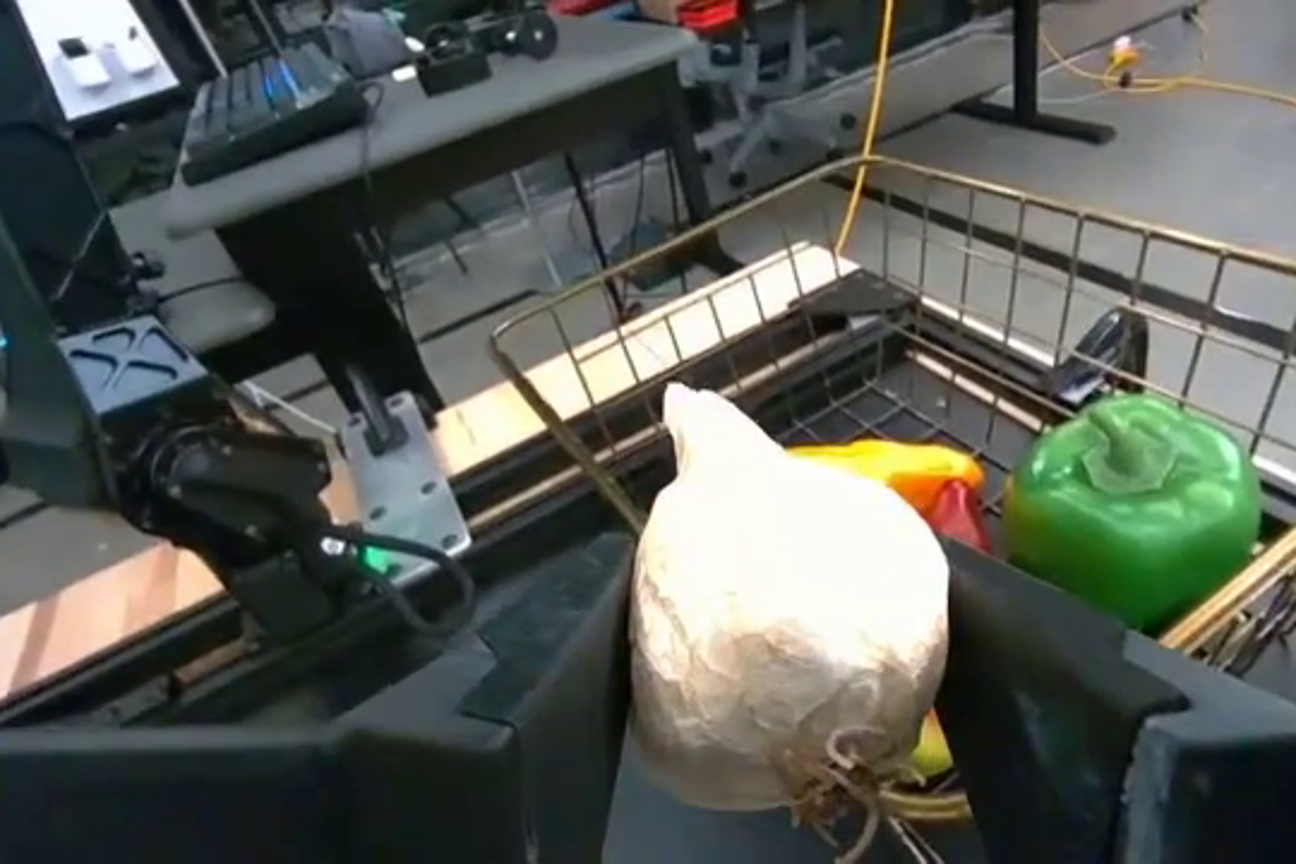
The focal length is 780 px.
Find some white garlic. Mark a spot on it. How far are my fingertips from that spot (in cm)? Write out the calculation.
Where the fingertips would meet: at (787, 566), depth ≈ 10.9 cm
White garlic: at (783, 610), depth ≈ 8.4 cm
Ahead = object depth − fingertip depth = 8.4 − 10.9 = -2.5 cm
Right of the fingertips ≈ -0.3 cm
Down from the fingertips ≈ 0.1 cm
Straight-line distance = √(ahead² + right² + down²) = √((-2.5)² + (-0.3)² + 0.1²) = 2.5 cm
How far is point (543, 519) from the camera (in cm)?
41.5
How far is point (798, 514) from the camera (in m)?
0.096
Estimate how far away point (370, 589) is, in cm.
38.5
